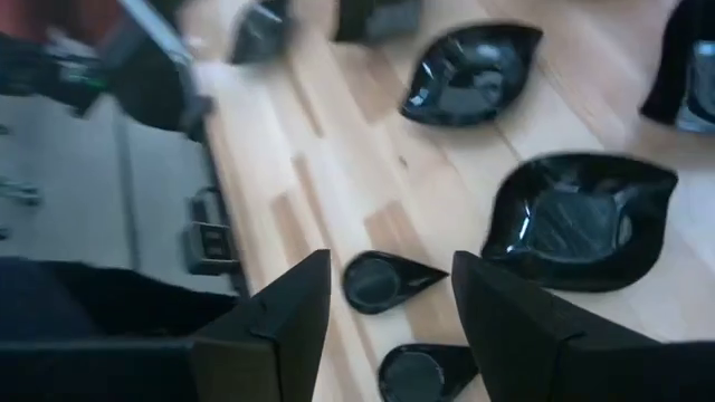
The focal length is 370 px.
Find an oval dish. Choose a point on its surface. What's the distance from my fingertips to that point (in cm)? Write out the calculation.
Where the fingertips would meet: at (393, 266), depth ≈ 10.9 cm
Oval dish: at (581, 221), depth ≈ 21.6 cm
Forward = object depth - fingertip depth = 21.6 - 10.9 = 10.7 cm
Right of the fingertips ≈ 12.2 cm
Down from the fingertips ≈ -0.8 cm
Straight-line distance = sqrt(forward^2 + right^2 + down^2) = sqrt(10.7^2 + 12.2^2 + (-0.8)^2) = 16.2 cm
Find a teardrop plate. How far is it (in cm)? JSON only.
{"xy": [384, 279], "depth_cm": 28.8}
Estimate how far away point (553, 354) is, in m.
0.061
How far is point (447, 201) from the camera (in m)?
0.289
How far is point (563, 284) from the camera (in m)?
0.218
